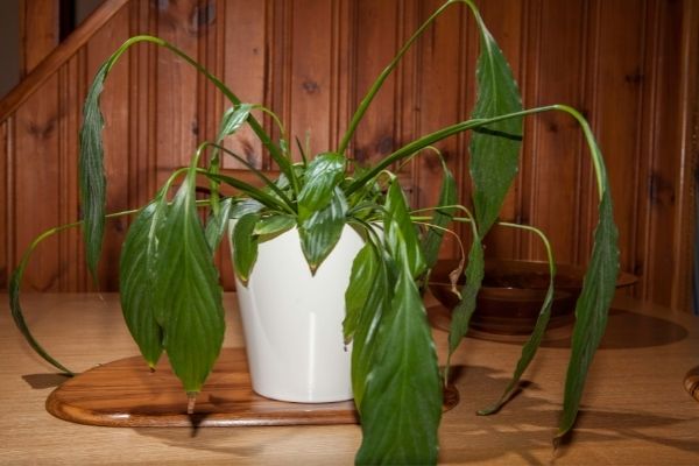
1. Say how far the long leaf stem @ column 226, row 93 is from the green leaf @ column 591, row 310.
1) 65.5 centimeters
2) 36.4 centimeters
2)
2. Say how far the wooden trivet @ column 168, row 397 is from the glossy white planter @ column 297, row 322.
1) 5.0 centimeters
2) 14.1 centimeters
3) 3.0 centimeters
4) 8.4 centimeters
2)
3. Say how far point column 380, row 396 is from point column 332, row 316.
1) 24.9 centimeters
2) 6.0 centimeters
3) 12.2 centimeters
1)
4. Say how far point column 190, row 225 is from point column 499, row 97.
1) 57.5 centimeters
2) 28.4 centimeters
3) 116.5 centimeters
2)
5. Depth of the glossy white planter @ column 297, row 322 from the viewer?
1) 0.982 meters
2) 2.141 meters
1)
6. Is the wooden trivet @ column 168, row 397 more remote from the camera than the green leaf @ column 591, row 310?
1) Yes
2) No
1)
